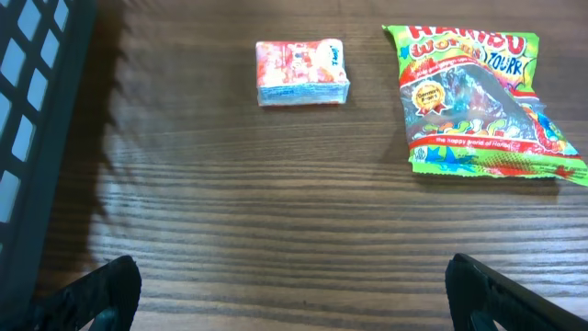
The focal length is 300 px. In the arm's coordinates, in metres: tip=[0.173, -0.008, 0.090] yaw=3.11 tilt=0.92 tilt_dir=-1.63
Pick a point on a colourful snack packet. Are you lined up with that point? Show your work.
Colourful snack packet: pixel (482, 133)
Spot straight below the gripper: (286, 293)
Offset right in the picture ≈ 0.136 m
Offset up in the picture ≈ 0.103 m
Picture right, in the arm's axes = (cos(yaw), sin(yaw)) = (cos(3.11), sin(3.11)) = (-1.000, 0.032)
Picture up, in the arm's axes = (-sin(yaw), cos(yaw)) = (-0.032, -1.000)
Move = offset right · picture right + offset up · picture up = 0.136 · (-1.000, 0.032) + 0.103 · (-0.032, -1.000) = (-0.139, -0.099) m
Goal = tip + move = (0.173, -0.008) + (-0.139, -0.099) = (0.034, -0.107) m
Length of the move = √((-0.139)² + (-0.099)²) = 0.171 m
Lined up (within 0.02 m)? 0.171 ≥ 0.02, so no
